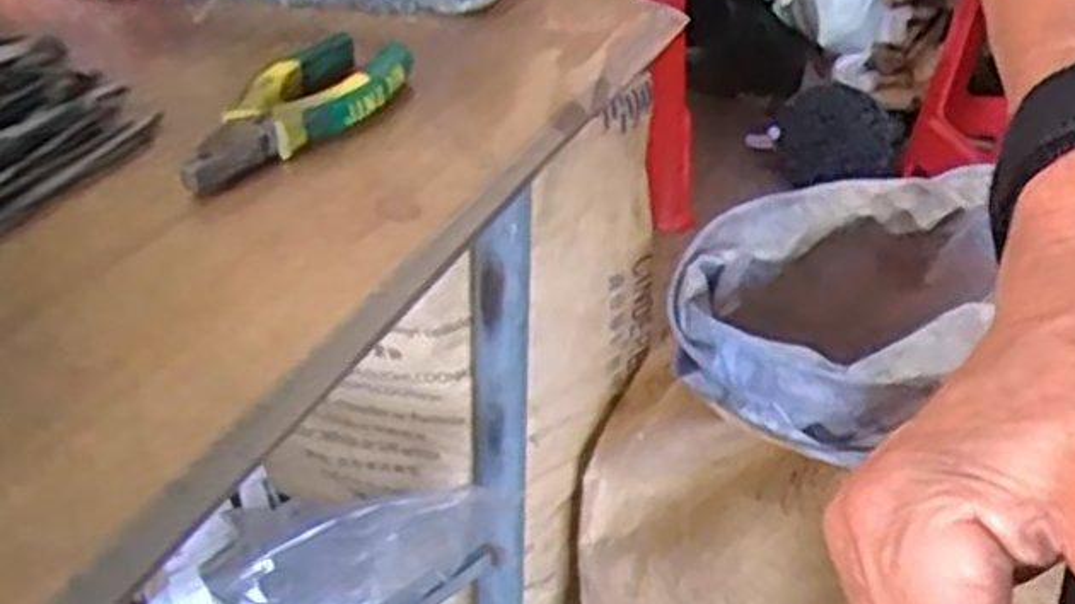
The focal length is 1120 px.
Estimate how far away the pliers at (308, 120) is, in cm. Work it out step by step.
Opposite edges: (183, 169), (412, 59)
Physical span parallel to the image plane ≈ 11.2 cm
Span in the image = √((412 - 183)² + (169 - 59)²) = 254 px
Distance from the camera = focal length × physical span / span in the image = 1120 × 11.2 / 254 = 49.4 cm
